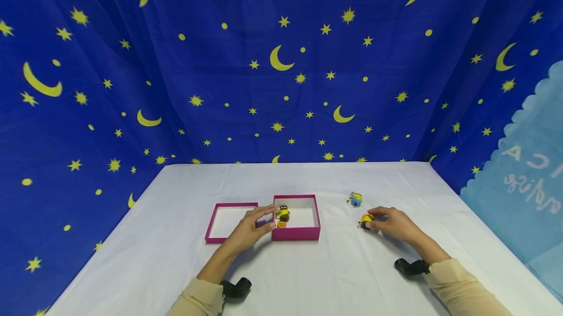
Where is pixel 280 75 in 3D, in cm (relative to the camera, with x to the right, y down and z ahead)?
(-0.8, -26.9, 60.7)

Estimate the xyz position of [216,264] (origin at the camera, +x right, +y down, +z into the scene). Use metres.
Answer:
(-0.126, 0.224, 0.394)

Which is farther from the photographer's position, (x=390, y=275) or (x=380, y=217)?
(x=380, y=217)

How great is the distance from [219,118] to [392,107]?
0.56 metres

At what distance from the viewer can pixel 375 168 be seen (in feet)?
2.53

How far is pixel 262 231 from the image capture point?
46.4 centimetres

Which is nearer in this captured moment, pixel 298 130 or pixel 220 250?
pixel 220 250

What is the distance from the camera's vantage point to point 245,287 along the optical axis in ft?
1.35

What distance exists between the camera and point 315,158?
796 millimetres

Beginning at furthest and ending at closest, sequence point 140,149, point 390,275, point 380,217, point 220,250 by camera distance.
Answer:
point 140,149 → point 380,217 → point 390,275 → point 220,250

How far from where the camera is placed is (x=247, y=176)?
0.75 meters

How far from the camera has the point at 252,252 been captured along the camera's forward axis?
50.1cm

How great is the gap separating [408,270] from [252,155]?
581mm

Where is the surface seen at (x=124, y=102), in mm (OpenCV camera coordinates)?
(-451, -177, 592)

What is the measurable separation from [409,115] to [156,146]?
0.87 meters

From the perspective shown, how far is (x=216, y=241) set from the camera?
1.721ft

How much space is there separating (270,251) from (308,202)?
176 mm

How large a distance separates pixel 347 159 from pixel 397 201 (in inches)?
9.49

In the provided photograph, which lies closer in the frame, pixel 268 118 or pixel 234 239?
pixel 234 239

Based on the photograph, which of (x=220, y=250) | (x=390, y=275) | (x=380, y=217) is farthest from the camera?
(x=380, y=217)

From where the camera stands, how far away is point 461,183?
0.66 meters

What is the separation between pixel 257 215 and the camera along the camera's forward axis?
48.3 centimetres

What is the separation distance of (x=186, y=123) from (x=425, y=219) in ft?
2.57
